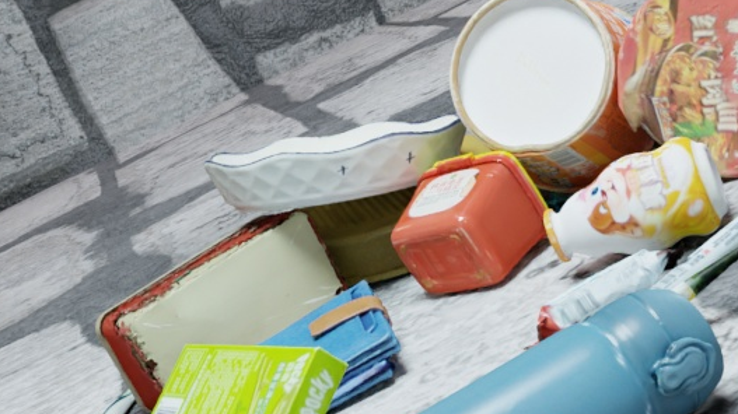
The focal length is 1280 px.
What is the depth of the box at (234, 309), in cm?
93.0
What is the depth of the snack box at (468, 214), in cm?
89.0
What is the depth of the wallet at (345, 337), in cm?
83.2
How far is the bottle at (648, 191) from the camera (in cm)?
78.9
